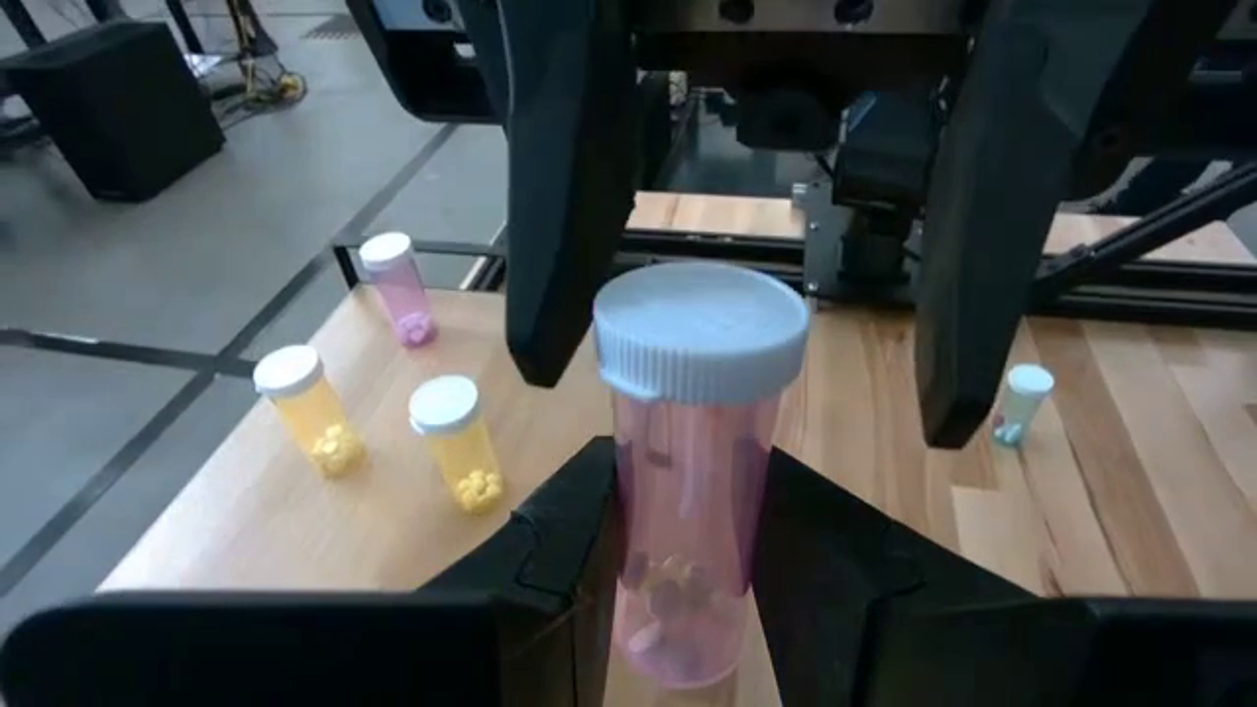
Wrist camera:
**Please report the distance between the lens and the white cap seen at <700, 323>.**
7.5 centimeters.

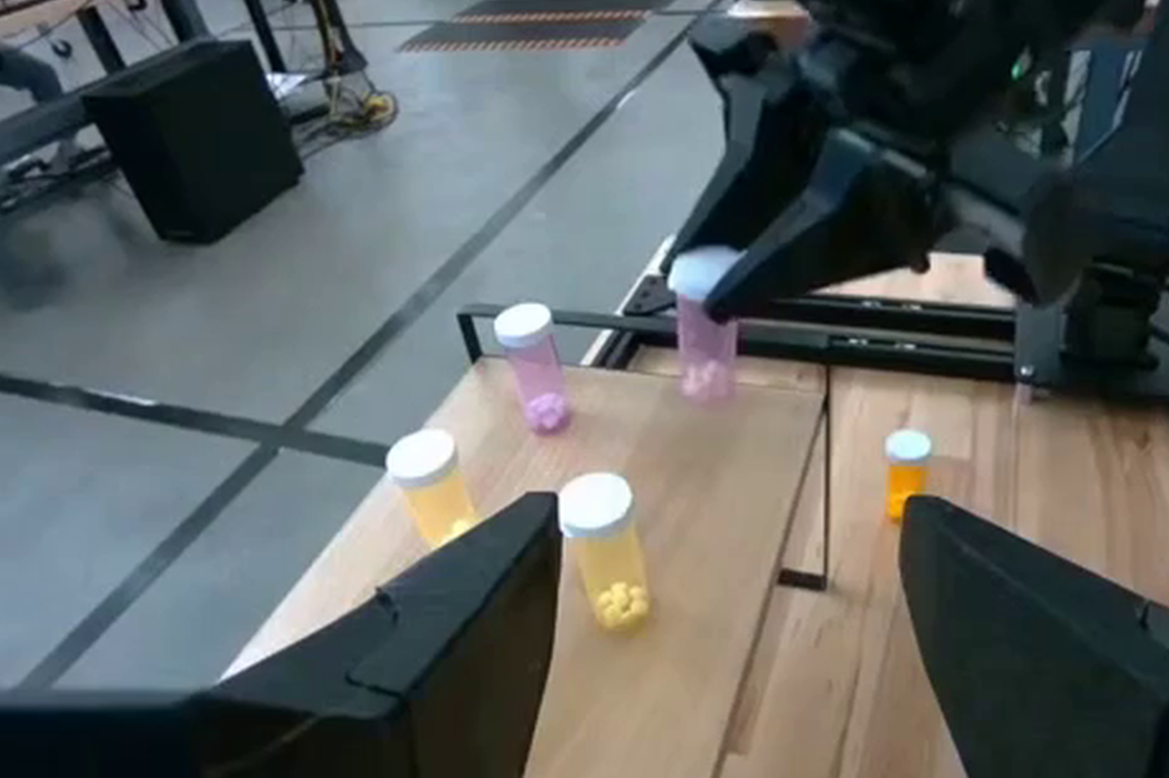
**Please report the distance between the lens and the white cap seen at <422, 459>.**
31.0 centimeters.

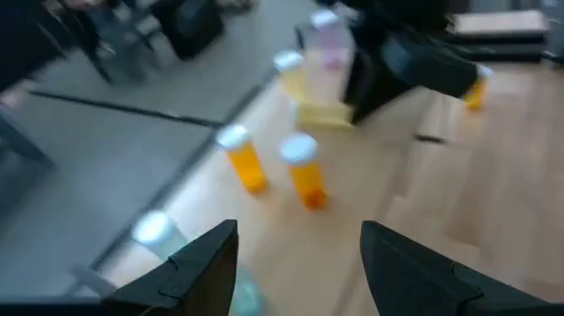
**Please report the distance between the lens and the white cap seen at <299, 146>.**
23.1 centimeters.

